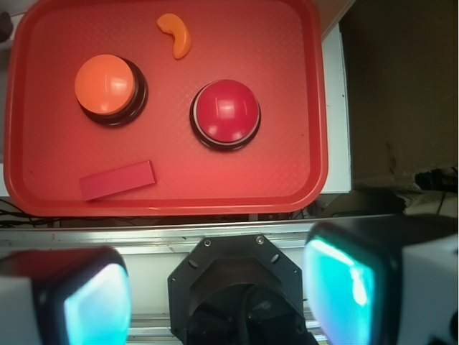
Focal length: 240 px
How wide does the block measure? Roughly is fine. -> ~1 inch
Along whichever side is longest, how long is the block? Roughly is fine. -> ~4 inches
What's the depth to the block? Roughly is fine. -> ~11 inches
